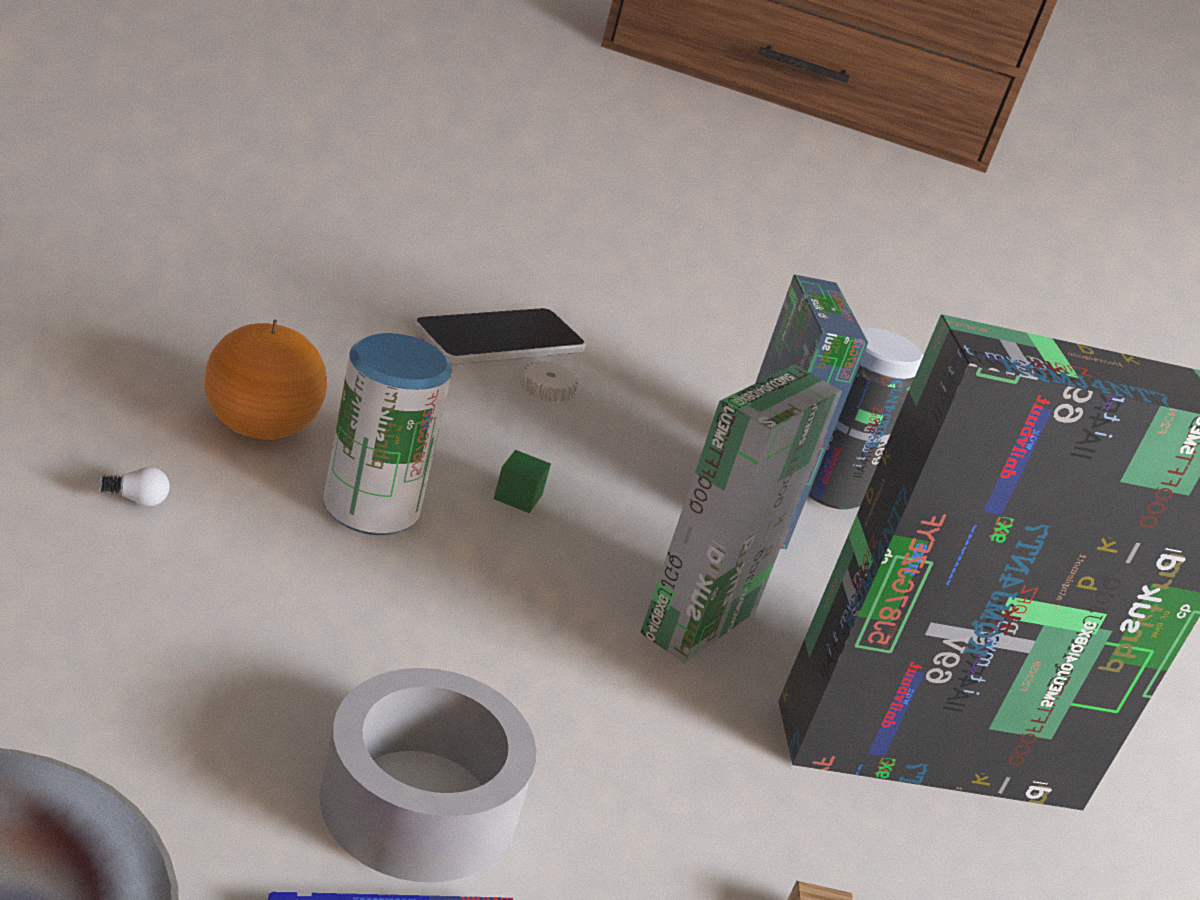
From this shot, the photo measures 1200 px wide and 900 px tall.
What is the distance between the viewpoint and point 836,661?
0.805 meters

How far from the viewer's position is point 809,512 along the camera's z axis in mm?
1100

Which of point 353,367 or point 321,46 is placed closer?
point 353,367

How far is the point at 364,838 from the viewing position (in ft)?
2.284

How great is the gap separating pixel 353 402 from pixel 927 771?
0.422 metres

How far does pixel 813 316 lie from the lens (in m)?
0.969

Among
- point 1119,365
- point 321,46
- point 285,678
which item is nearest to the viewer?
point 1119,365

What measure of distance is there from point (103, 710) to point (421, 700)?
168 mm

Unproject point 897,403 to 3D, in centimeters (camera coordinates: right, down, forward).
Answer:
(22.5, -3.5, 106.2)

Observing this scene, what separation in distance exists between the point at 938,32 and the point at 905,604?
1.366 meters

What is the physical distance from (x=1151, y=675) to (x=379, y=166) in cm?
96.1

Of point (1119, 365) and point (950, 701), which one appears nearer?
point (1119, 365)

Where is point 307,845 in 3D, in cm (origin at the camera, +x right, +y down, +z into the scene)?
(-14.7, 19.9, 70.5)

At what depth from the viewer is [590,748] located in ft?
2.673

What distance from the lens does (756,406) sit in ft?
2.723

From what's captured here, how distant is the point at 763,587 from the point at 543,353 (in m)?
0.346

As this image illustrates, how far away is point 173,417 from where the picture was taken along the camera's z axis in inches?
39.06

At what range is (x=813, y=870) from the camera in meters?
0.777

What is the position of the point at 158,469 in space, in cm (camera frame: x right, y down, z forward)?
(-28.3, 1.2, 89.8)

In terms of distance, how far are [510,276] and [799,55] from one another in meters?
0.864

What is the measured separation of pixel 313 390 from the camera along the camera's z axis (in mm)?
971

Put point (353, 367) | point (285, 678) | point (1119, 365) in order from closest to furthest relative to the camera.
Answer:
point (1119, 365), point (285, 678), point (353, 367)

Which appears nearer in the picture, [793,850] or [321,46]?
[793,850]
